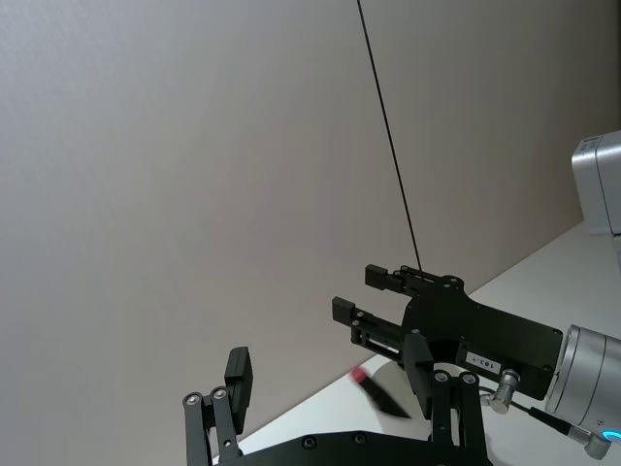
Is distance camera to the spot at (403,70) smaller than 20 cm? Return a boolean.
False
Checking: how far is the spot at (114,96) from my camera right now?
About 40.5 cm
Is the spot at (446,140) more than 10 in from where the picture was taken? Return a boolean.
True
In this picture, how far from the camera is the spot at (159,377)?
About 48.0 cm
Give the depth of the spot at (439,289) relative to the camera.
About 27.7 cm
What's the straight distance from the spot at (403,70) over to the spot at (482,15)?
About 18.9 cm
